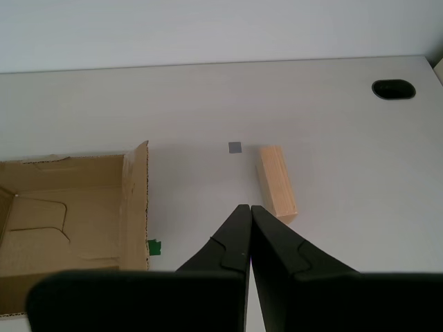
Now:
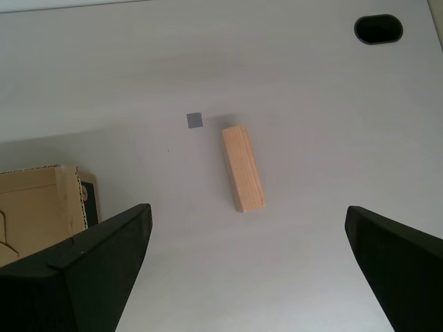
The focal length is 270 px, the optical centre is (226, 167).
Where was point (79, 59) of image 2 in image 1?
[148, 99]
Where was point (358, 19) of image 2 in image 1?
[375, 81]
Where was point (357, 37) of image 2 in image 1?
[374, 93]
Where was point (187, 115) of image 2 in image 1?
[229, 143]
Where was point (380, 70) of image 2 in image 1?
[398, 118]
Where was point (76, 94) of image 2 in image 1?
[142, 122]
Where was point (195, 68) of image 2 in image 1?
[238, 109]
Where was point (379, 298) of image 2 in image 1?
on the gripper
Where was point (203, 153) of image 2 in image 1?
[241, 173]
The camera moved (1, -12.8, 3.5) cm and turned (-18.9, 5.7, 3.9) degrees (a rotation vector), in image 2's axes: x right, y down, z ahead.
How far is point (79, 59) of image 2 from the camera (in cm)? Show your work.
Match in image 1: (148, 99)
Lens distortion: small
With the camera's turn undone = (148, 99) rotated by (18.9, -5.7, -3.9) degrees = (94, -6)
Disparity in y = -6 - 59 = -65 px
Pixels from centre = -6 - 167 = -173 px
Depth = (focal length * move down - pixels from centre * move ahead) / disparity = (270 * (-12.8) - (-173) * 3.5) / (-65) = (-3456 - (-605.5)) / (-65) = -2850.5 / (-65) = 43.9 cm
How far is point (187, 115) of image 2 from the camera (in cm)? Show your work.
Match in image 1: (229, 143)
Lens distortion: small
With the camera's turn undone = (229, 143) rotated by (18.9, -5.7, -3.9) degrees = (196, 47)
Disparity in y = 47 - 115 = -68 px
Pixels from centre = 47 - 167 = -120 px
Depth = (focal length * move down - pixels from centre * move ahead) / disparity = (270 * (-12.8) - (-120) * 3.5) / (-68) = (-3456 - (-420)) / (-68) = -3036 / (-68) = 44.6 cm
